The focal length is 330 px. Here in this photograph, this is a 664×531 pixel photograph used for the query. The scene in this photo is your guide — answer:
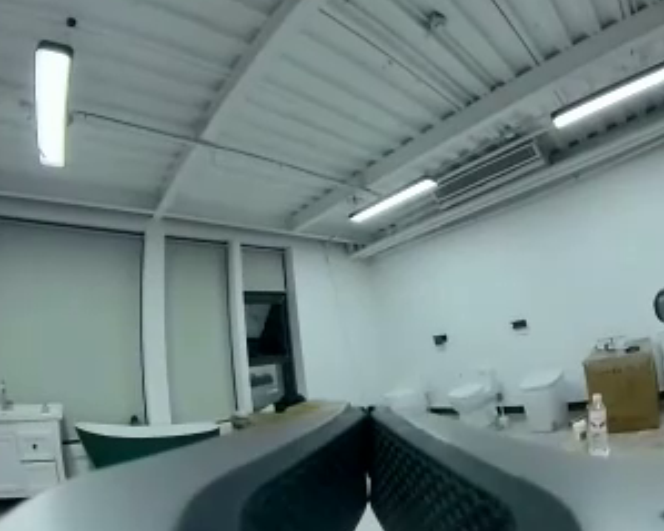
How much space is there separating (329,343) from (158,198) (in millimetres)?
2786

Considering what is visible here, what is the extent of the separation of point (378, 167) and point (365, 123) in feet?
2.06

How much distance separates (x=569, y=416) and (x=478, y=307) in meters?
1.65

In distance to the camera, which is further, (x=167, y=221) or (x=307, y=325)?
(x=307, y=325)

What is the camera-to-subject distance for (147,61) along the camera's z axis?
171.9cm

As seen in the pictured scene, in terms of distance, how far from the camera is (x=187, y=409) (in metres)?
3.33

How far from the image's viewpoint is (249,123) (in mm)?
2465

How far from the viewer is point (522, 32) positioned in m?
1.71

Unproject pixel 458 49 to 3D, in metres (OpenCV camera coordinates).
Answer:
(0.843, -1.465, 1.905)

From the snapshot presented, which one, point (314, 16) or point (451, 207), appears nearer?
point (314, 16)

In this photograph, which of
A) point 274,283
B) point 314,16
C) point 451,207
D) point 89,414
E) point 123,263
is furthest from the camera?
point 274,283

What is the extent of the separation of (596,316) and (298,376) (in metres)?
3.54

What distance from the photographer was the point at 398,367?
4797mm

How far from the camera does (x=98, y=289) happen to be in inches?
121.56

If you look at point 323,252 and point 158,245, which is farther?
point 323,252

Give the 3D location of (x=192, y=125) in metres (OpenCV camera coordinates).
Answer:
(-1.110, -1.083, 2.405)

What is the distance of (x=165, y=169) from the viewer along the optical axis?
115.19 inches

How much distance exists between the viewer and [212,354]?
144.40 inches

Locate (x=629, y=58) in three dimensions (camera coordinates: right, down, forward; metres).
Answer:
(2.352, -1.638, 1.779)

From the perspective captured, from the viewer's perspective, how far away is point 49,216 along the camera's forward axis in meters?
2.81

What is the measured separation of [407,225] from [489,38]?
2915 mm

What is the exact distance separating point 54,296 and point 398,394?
3.92 metres

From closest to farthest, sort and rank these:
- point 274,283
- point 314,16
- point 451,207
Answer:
point 314,16, point 451,207, point 274,283
